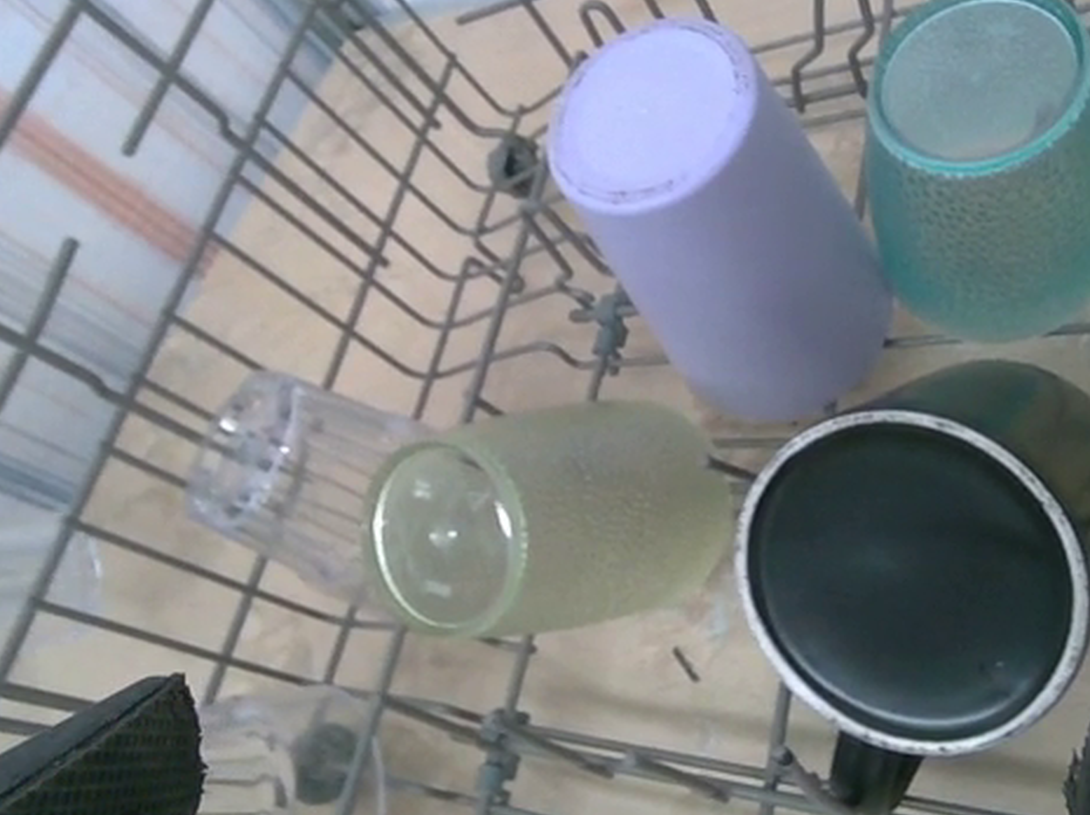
> Am I right that the lavender cup @ <706, 218> is wider than 5.8 inches? Answer in JSON.
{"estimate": false}
> Depth comparison between the dark cup @ <917, 570> and the lavender cup @ <706, 218>: which is farther? Answer in JSON.
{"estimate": "lavender cup"}
> Need depth of the teal cup @ <992, 160> from the camera. [inches] Answer in JSON.
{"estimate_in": 8.9}
> how far away is the lavender cup @ <706, 218> from the teal cup @ <992, 160>
[inches] Answer in JSON.
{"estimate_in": 2.8}
